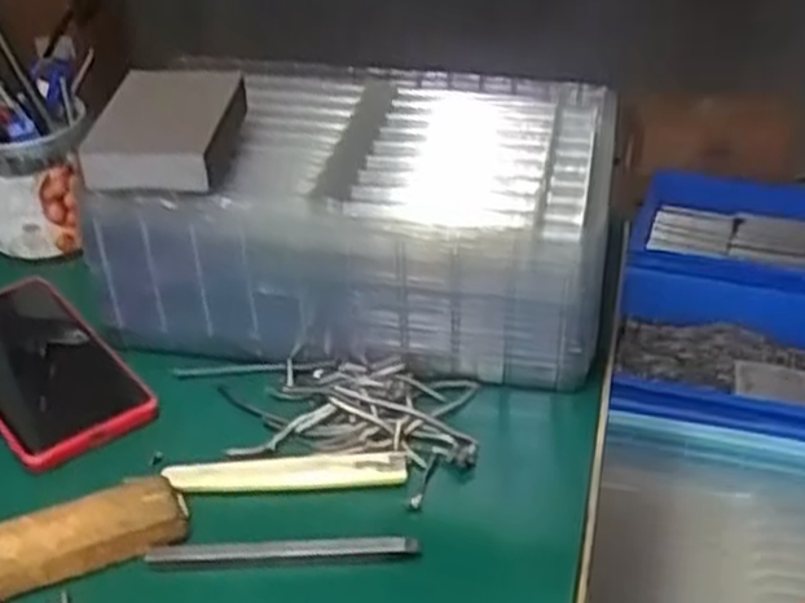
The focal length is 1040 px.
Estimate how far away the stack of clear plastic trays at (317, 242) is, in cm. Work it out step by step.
Edge pixels: (84, 197), (606, 238)
Physical span ≈ 31.4 cm
Apparent span = √((606 − 84)² + (238 − 197)²) = 524 px
Depth = focal length × physical span ÷ apparent span = 1040 × 31.4 ÷ 524 = 62.3 cm
